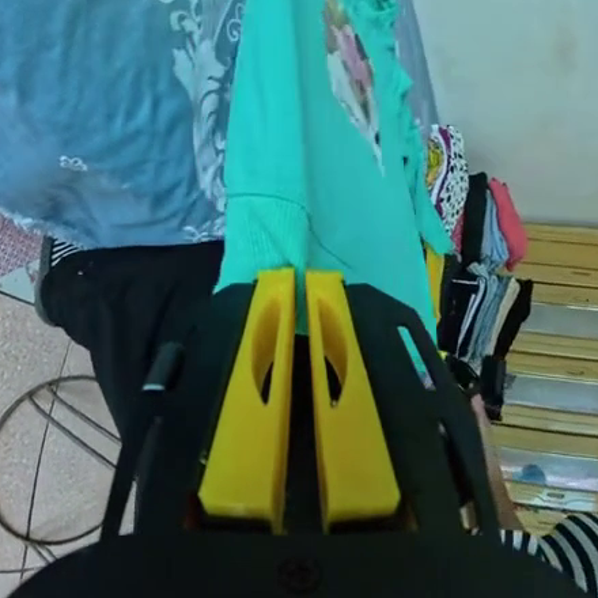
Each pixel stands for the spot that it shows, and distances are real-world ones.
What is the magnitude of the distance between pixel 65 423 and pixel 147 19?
1.184 m

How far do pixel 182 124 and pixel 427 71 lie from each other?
5.121 feet

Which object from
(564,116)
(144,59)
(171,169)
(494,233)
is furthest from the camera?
(494,233)

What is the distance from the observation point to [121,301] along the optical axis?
59.4 cm

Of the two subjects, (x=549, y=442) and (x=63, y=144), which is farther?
(x=549, y=442)

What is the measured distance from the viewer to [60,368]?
1.085 m

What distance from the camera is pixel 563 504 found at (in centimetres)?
189.0

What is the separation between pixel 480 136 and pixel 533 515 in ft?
7.669

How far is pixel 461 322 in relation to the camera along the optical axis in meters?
1.833

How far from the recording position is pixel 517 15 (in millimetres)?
1126

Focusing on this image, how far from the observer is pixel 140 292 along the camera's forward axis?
0.589 m

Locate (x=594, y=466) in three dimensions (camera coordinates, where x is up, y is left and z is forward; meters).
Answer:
(-1.093, -1.896, 1.888)

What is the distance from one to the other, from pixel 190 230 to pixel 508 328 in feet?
5.664

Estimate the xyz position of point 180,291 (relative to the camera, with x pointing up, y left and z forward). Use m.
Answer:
(0.011, 0.183, 0.572)

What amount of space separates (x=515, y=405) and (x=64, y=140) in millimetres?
2709

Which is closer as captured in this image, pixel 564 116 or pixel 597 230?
pixel 564 116

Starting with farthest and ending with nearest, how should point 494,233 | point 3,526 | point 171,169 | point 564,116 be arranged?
1. point 494,233
2. point 564,116
3. point 3,526
4. point 171,169

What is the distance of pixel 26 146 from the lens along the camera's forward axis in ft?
1.208

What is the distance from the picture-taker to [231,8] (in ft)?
1.497

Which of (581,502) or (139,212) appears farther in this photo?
(581,502)

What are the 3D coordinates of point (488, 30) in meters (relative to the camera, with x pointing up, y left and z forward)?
(1.115, -0.793, 1.246)

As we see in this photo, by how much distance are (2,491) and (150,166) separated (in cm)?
119.5

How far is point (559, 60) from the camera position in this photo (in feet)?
4.071
